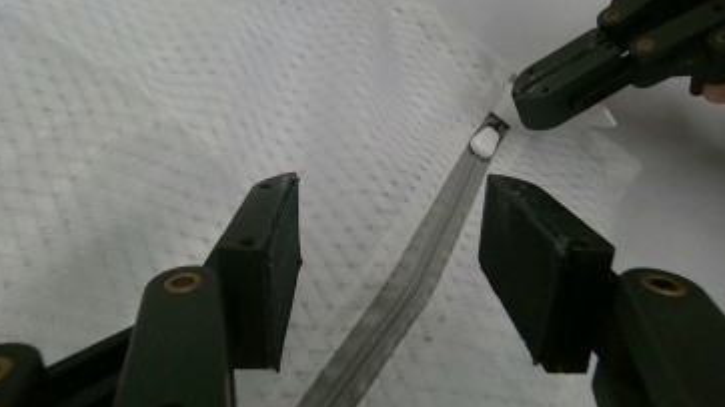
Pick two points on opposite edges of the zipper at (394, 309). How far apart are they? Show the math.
True size ≈ 1.6 cm
Opposite edges: (376, 297), (413, 321)
Apparent size = √((413 − 376)² + (321 − 297)²) = 44 px
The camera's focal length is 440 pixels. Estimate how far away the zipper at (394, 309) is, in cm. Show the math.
Depth = focal length × true size / apparent size = 440 × 1.6 / 44 = 16.0 cm
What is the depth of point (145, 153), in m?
0.15
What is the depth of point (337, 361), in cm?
14.1
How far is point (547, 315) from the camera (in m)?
0.08
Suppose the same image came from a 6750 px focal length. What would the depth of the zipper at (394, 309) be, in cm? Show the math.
Depth = focal length × true size / apparent size = 6750 × 1.6 / 44 = 245.5 cm
